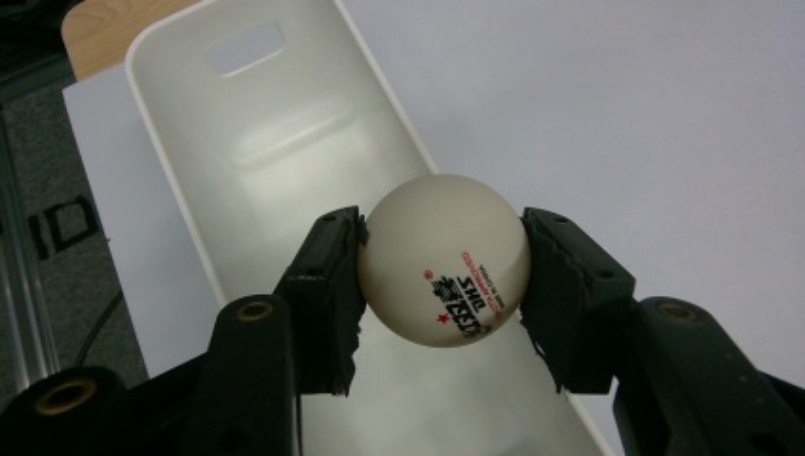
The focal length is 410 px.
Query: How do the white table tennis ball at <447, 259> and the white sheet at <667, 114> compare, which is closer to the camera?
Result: white table tennis ball
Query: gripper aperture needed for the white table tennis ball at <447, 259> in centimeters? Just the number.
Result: 3.8
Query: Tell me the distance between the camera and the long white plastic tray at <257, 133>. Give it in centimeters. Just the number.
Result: 26.0
